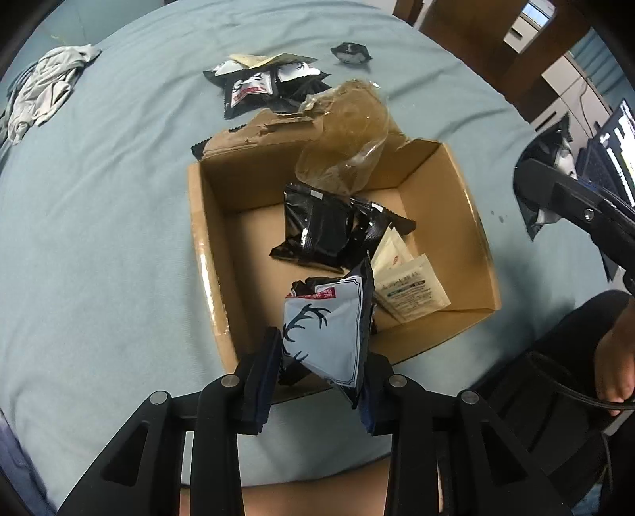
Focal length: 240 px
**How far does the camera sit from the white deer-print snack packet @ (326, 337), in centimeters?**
It's roughly 8.9cm from the lens.

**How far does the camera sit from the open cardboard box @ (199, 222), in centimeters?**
It's roughly 10.8cm from the lens.

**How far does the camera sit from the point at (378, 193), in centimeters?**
It's roughly 21.1cm from the lens.

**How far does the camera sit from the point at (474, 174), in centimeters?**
It's roughly 23.4cm from the lens.

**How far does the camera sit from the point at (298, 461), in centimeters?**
It's roughly 15.9cm from the lens.

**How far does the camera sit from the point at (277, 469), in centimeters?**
It's roughly 15.5cm from the lens.

